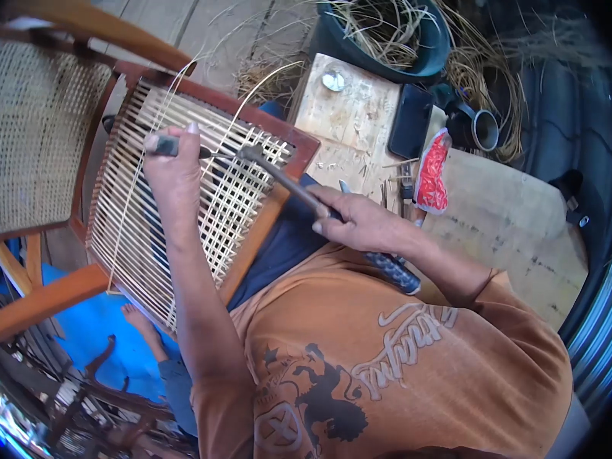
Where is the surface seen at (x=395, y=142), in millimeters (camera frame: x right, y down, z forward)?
(182, -172, 425)

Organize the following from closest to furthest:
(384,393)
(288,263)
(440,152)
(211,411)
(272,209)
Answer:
(384,393) → (211,411) → (272,209) → (288,263) → (440,152)

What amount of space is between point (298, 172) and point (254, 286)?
205 millimetres

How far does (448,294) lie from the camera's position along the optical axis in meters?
0.287

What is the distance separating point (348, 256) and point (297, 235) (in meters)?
0.085

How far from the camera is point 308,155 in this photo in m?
0.322

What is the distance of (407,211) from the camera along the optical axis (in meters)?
0.481

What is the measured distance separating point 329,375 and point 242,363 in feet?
0.429

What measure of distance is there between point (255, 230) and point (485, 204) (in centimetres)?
42.7

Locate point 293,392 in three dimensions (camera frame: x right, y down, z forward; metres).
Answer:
(-0.009, 0.165, 0.196)

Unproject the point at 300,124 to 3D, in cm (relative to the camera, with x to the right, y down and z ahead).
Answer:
(-0.9, -19.6, 40.9)

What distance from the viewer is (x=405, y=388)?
153 mm

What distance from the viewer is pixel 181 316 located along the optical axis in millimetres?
244

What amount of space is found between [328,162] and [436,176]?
23.1 cm

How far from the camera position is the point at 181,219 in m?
0.225

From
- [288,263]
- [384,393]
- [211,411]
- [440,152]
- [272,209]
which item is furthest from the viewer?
[440,152]

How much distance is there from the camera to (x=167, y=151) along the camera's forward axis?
0.207 m

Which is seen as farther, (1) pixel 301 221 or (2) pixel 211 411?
(1) pixel 301 221

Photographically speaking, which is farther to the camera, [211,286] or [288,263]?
[288,263]

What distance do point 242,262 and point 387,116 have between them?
0.392m

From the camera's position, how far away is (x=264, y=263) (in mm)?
382

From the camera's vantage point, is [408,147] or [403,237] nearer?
[403,237]

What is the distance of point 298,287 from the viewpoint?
332 millimetres
